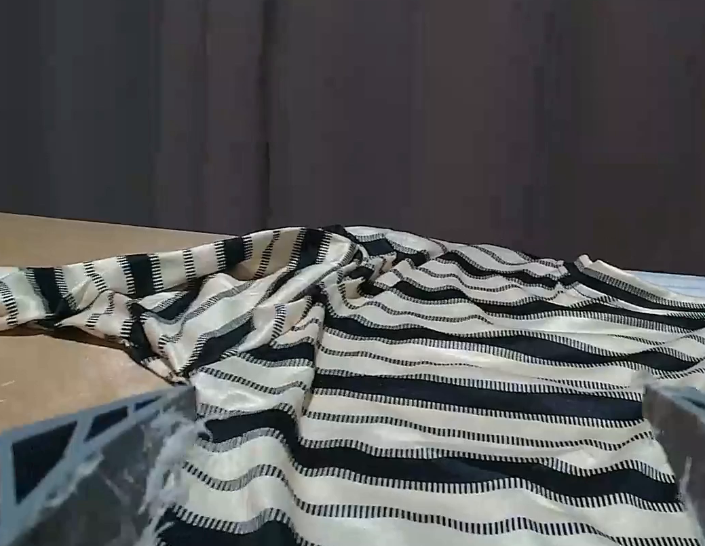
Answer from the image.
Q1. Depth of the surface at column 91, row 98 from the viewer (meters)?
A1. around 1.067 m

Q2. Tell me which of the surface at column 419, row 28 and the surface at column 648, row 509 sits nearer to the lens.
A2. the surface at column 648, row 509

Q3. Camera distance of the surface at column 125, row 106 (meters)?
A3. around 1.066 m

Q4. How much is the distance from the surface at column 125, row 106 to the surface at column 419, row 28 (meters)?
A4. around 0.487 m

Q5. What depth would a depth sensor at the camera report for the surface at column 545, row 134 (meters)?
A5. around 1.022 m

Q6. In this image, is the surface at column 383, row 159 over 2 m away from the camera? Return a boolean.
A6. false

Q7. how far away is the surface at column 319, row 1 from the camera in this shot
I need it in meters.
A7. around 0.984 m

